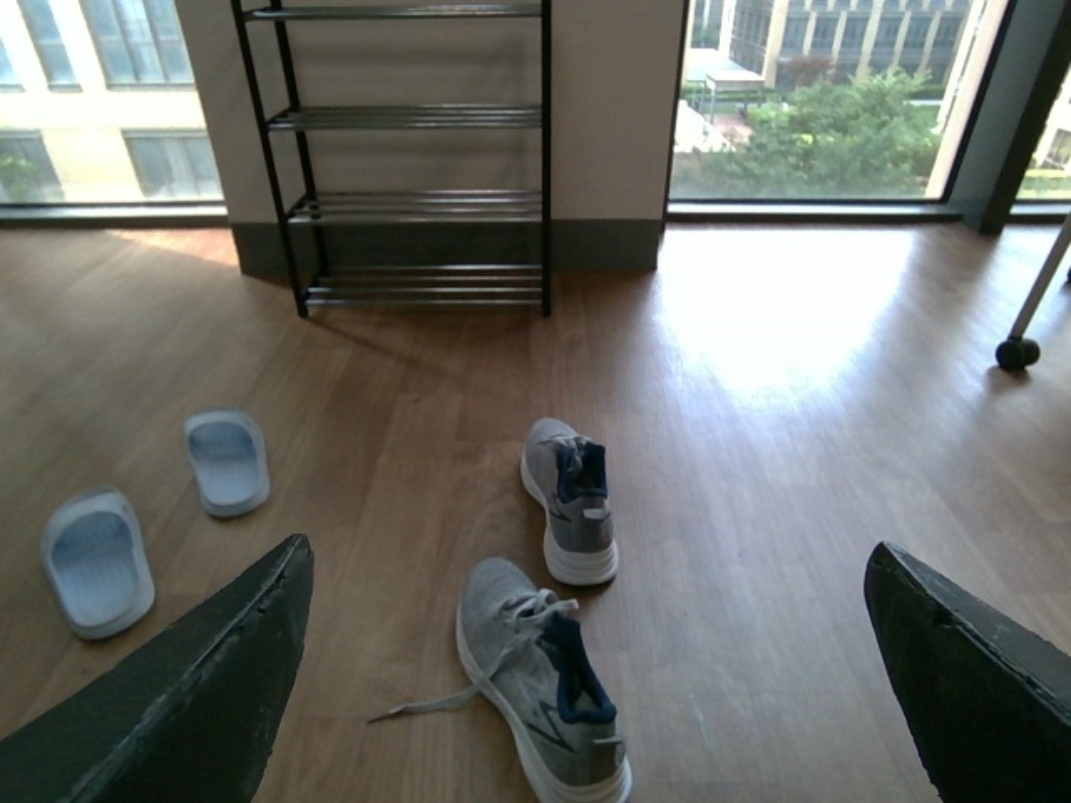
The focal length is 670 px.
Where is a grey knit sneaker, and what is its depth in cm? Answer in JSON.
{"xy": [563, 464], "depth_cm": 69.3}
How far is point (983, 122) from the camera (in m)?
1.599
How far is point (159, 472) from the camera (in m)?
0.901
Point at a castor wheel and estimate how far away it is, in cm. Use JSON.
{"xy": [1016, 352], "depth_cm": 108.4}
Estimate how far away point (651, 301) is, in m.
1.317
